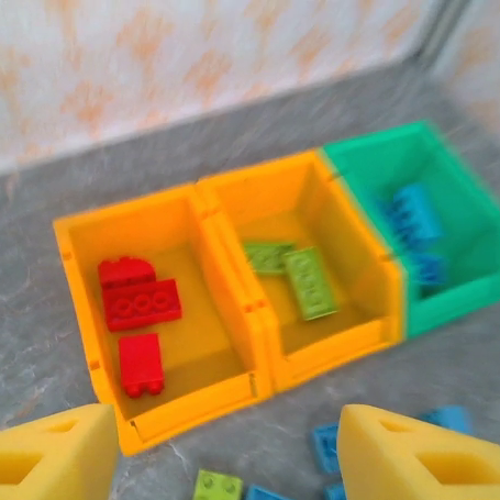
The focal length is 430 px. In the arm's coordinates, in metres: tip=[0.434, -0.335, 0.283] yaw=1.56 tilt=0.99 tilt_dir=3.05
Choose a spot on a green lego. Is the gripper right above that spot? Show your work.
Green lego: at (218, 491)
Going straight down, the gripper lands at: (188, 492)
Error right in the picture ≈ 0.021 m
Error up in the picture ≈ -0.001 m
Picture right, in the arm's axes = (cos(yaw), sin(yaw)) = (cos(1.56), sin(1.56)) = (0.011, 1.000)
Picture up, in the arm's axes = (-sin(yaw), cos(yaw)) = (-1.000, 0.011)
Move = error right × picture right + error up × picture up = 0.021 × (0.011, 1.000) + (-0.001) × (-1.000, 0.011) = (0.001, 0.021) m
New position = tip + move = (0.434, -0.335) + (0.001, 0.021) = (0.435, -0.314) m
Distance to move = √(0.001² + 0.021²) = 0.021 m
Lined up (within 0.02 m)? 0.021 ≥ 0.02, so no
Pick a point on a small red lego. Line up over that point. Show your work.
Small red lego: at (140, 351)
Going straight down, the gripper lands at: (188, 492)
Error right in the picture ≈ -0.042 m
Error up in the picture ≈ 0.097 m
Picture right, in the arm's axes = (cos(yaw), sin(yaw)) = (cos(1.56), sin(1.56)) = (0.011, 1.000)
Picture up, in the arm's axes = (-sin(yaw), cos(yaw)) = (-1.000, 0.011)
Move = error right × picture right + error up × picture up = -0.042 × (0.011, 1.000) + 0.097 × (-1.000, 0.011) = (-0.097, -0.041) m
New position = tip + move = (0.434, -0.335) + (-0.097, -0.041) = (0.337, -0.376) m
Distance to move = √((-0.097)² + (-0.041)²) = 0.105 m
Already lined up (within 0.02 m)? 0.105 ≥ 0.02, so no
